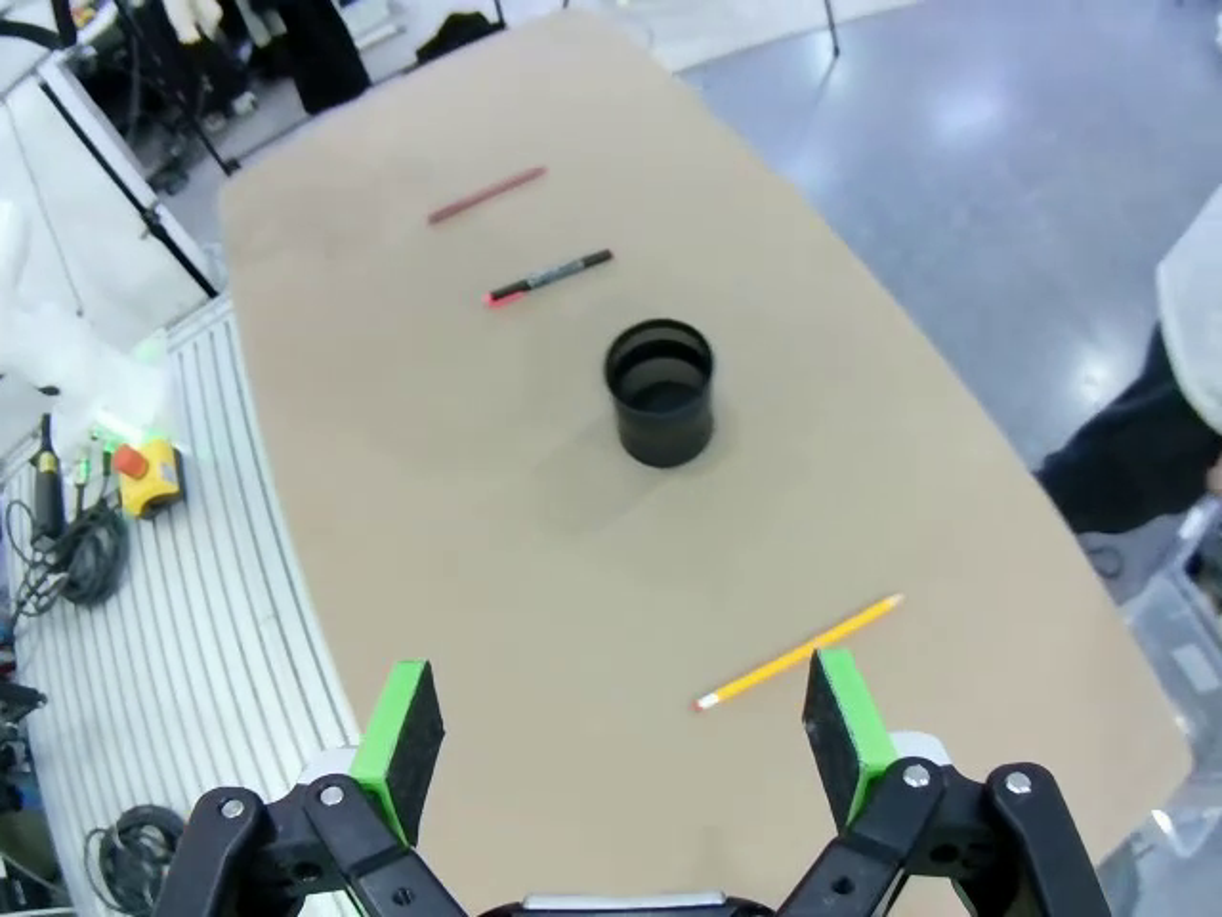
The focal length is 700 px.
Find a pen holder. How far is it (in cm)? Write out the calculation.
Pixel: (659, 363)
Opposite edges: (658, 319), (658, 467)
Size in the image = 467 − 319 = 148 px
Actual size ≈ 11.9 cm
Distance = focal length × actual size ÷ size in the image = 700 × 11.9 ÷ 148 = 56.3 cm
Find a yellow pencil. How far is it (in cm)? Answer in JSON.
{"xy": [867, 616], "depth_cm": 50.3}
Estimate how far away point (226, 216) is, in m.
0.79
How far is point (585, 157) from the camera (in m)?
0.73
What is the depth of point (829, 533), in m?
0.54
